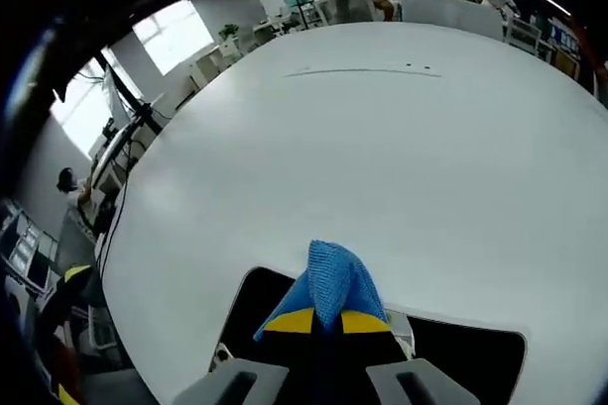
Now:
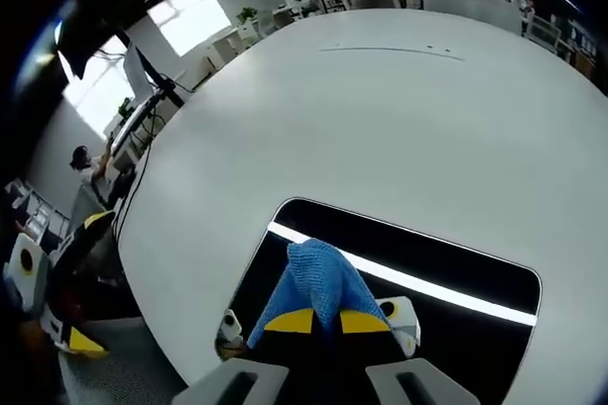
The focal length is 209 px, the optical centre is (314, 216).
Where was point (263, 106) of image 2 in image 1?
[231, 144]
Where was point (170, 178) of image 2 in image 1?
[145, 220]
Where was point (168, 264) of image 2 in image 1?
[148, 314]
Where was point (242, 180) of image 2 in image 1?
[209, 234]
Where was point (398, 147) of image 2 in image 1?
[369, 196]
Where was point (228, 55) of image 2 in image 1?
[211, 74]
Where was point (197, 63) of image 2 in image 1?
[180, 82]
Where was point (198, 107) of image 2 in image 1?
[173, 138]
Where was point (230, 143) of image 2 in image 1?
[199, 187]
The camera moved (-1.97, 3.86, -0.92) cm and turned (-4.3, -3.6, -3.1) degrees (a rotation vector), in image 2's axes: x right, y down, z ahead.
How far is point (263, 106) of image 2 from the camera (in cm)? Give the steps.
Match in image 1: (231, 144)
Lens distortion: too large to triangulate
Estimated depth ~ 29.3 cm
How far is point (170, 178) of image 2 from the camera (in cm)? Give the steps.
Match in image 1: (145, 220)
Lens distortion: too large to triangulate
Estimated depth ~ 30.3 cm
